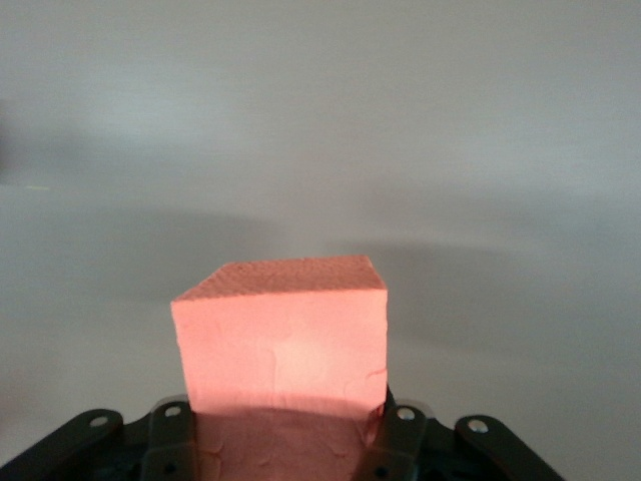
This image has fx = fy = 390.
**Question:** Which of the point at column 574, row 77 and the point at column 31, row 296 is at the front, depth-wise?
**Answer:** The point at column 574, row 77

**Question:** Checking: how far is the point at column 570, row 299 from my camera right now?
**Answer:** 277 mm

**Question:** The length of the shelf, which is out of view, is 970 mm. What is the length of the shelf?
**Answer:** 970 mm

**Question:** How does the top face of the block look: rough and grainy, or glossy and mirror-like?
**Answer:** Rough and grainy

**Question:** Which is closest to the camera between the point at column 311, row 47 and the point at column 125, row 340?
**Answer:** The point at column 311, row 47

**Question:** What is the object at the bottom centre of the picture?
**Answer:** It is a pinkish-orange block.

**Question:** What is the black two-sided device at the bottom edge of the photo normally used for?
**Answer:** Gripping

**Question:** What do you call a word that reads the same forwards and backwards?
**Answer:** A palindrome

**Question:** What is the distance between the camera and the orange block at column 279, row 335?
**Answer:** 110 mm

